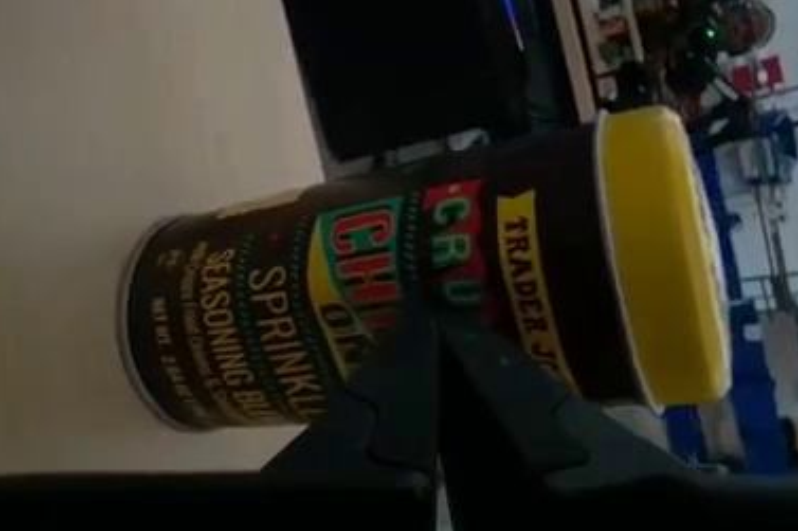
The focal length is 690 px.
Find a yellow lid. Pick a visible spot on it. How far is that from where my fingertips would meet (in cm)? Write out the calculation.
Where the fingertips would meet: pixel (435, 325), depth ≈ 10.9 cm
Yellow lid: pixel (655, 208), depth ≈ 9.8 cm
Forward = object depth - fingertip depth = 9.8 - 10.9 = -1.1 cm
Right of the fingertips ≈ 3.0 cm
Down from the fingertips ≈ -1.9 cm
Distance = √(forward² + right² + down²) = √((-1.1)² + 3.0² + (-1.9)²) = 3.7 cm
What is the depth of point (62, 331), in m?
0.131
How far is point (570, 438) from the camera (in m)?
0.063
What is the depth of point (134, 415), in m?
0.142
